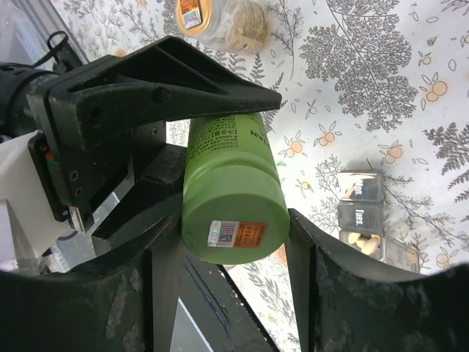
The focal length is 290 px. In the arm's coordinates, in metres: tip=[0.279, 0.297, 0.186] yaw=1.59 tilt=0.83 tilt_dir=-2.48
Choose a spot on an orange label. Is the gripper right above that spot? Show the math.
Orange label: at (250, 235)
Where the gripper would land: (233, 216)
Offset right in the picture: about 0.018 m
Offset up in the picture: about 0.000 m
Picture right, in the arm's axes = (cos(yaw), sin(yaw)) = (cos(1.59), sin(1.59)) = (-0.019, 1.000)
Picture up, in the arm's axes = (-sin(yaw), cos(yaw)) = (-1.000, -0.019)
Move = offset right * picture right + offset up * picture up = 0.018 * (-0.019, 1.000) + 0.000 * (-1.000, -0.019) = (0.000, 0.018) m
New position = tip + move = (0.279, 0.297) + (0.000, 0.018) = (0.279, 0.315) m
Distance to move = sqrt(0.000^2 + 0.018^2) = 0.018 m
Lined up (within 0.02 m)? 0.018 < 0.02, so yes
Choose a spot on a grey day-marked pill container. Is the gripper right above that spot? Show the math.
Grey day-marked pill container: at (359, 186)
Where the gripper would land: (233, 216)
Offset right in the picture: about 0.034 m
Offset up in the picture: about -0.015 m, ignoring height (the point only appears above the landing spot because of the viewpoint)
Picture right, in the arm's axes = (cos(yaw), sin(yaw)) = (cos(1.59), sin(1.59)) = (-0.019, 1.000)
Picture up, in the arm's axes = (-sin(yaw), cos(yaw)) = (-1.000, -0.019)
Move = offset right * picture right + offset up * picture up = 0.034 * (-0.019, 1.000) + (-0.015) * (-1.000, -0.019) = (0.014, 0.034) m
New position = tip + move = (0.279, 0.297) + (0.014, 0.034) = (0.293, 0.331) m
Distance to move = sqrt(0.014^2 + 0.034^2) = 0.037 m
Lined up (within 0.02 m)? 0.037 >= 0.02, so no
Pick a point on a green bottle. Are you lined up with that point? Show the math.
Green bottle: at (235, 212)
Where the gripper would land: (233, 216)
Offset right in the picture: about 0.015 m
Offset up in the picture: about 0.012 m
Picture right, in the arm's axes = (cos(yaw), sin(yaw)) = (cos(1.59), sin(1.59)) = (-0.019, 1.000)
Picture up, in the arm's axes = (-sin(yaw), cos(yaw)) = (-1.000, -0.019)
Move = offset right * picture right + offset up * picture up = 0.015 * (-0.019, 1.000) + 0.012 * (-1.000, -0.019) = (-0.012, 0.015) m
New position = tip + move = (0.279, 0.297) + (-0.012, 0.015) = (0.267, 0.312) m
Distance to move = sqrt((-0.012)^2 + 0.015^2) = 0.019 m
Lined up (within 0.02 m)? 0.019 < 0.02, so yes
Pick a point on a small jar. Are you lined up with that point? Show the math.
Small jar: at (229, 26)
Where the gripper would land: (233, 216)
Offset right in the picture: about -0.070 m
Offset up in the picture: about 0.122 m
Picture right, in the arm's axes = (cos(yaw), sin(yaw)) = (cos(1.59), sin(1.59)) = (-0.019, 1.000)
Picture up, in the arm's axes = (-sin(yaw), cos(yaw)) = (-1.000, -0.019)
Move = offset right * picture right + offset up * picture up = -0.070 * (-0.019, 1.000) + 0.122 * (-1.000, -0.019) = (-0.121, -0.072) m
New position = tip + move = (0.279, 0.297) + (-0.121, -0.072) = (0.158, 0.225) m
Distance to move = sqrt((-0.121)^2 + (-0.072)^2) = 0.141 m
Lined up (within 0.02 m)? 0.141 >= 0.02, so no
